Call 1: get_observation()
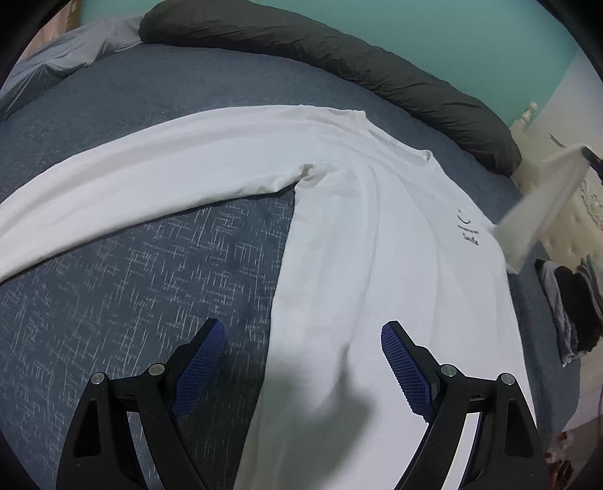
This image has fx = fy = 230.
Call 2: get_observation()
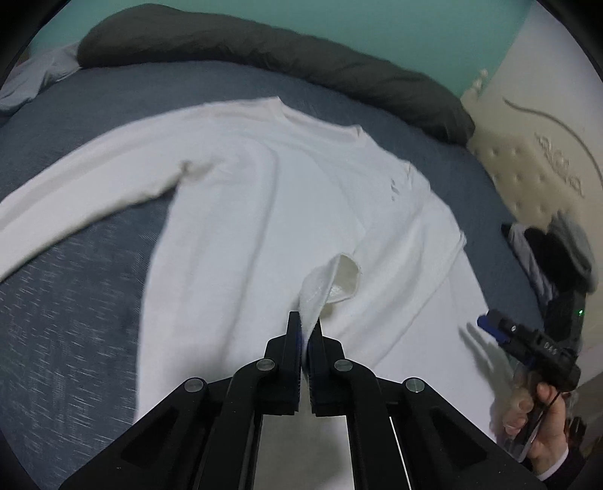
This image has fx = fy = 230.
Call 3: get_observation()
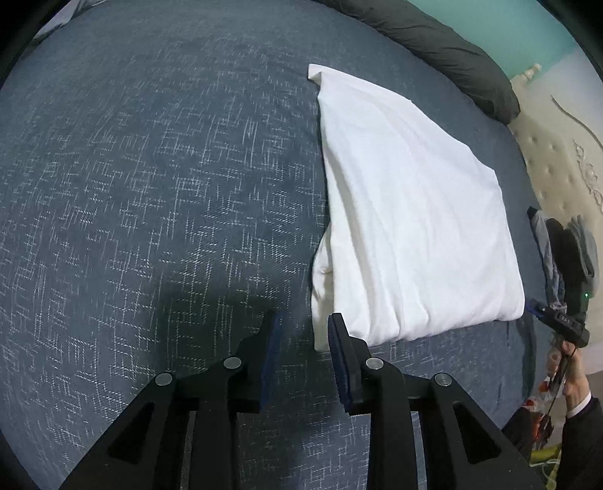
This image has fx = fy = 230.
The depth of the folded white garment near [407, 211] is 20.3cm.
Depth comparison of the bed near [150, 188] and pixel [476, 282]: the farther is pixel [476, 282].
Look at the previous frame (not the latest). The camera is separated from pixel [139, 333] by 12.8cm.
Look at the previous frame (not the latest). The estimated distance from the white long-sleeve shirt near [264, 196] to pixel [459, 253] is 31.4cm.
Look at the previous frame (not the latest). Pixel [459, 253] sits 32.3cm from the camera.
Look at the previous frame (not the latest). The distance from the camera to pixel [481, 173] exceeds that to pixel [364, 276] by 60.2cm.
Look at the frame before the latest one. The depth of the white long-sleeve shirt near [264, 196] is 23.3cm.
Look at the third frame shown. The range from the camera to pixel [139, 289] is 11.4cm.
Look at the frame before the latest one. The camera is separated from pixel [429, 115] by 74.7cm.
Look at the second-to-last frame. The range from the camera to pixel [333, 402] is 6.9cm.
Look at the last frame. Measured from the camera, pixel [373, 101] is 23.9cm away.
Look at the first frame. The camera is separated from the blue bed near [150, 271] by 14.5cm.
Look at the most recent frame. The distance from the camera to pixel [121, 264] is 11.1cm.
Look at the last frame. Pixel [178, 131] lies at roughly 14.6cm from the camera.
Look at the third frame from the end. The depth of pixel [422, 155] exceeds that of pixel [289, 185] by 20.4cm.
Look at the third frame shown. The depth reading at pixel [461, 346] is 21.0cm.
